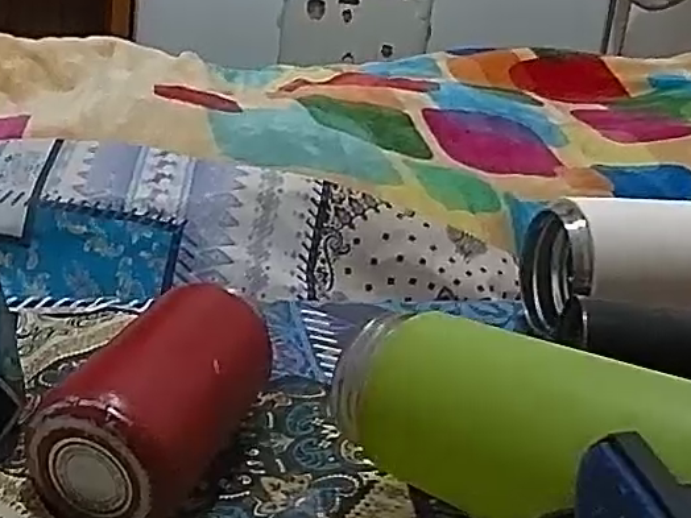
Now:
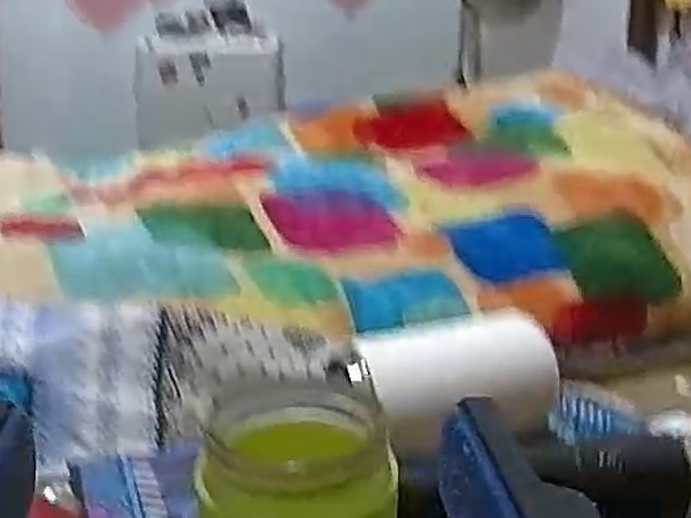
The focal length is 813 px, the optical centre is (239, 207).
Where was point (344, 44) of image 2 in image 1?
[493, 5]
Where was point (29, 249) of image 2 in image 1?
[187, 110]
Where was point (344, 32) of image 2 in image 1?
out of view
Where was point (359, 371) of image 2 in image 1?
[575, 223]
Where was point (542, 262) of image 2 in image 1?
out of view
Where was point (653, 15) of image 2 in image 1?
out of view
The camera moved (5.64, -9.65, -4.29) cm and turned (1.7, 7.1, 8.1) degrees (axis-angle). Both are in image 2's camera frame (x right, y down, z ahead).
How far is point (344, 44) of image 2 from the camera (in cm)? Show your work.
In image 1: (493, 5)
Lens distortion: too large to triangulate
Estimated depth ≈ 238.5 cm
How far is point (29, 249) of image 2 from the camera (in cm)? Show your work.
In image 1: (187, 110)
Lens distortion: small
Corrected for the turn = (187, 110) rotated by (-1.7, -7.1, -8.1) degrees = (73, 149)
Parallax in y = 149 - 249 = -100 px
Pixels from centre = 149 - 207 = -58 px
Depth = (focal length · move down - pixels from centre · move ahead) / parallax = (813 · (-9.65) - (-58) · (-4.29)) / (-100) = (-7845.45 - 248.82) / (-100) = -8094.27 / (-100) = 80.9 cm
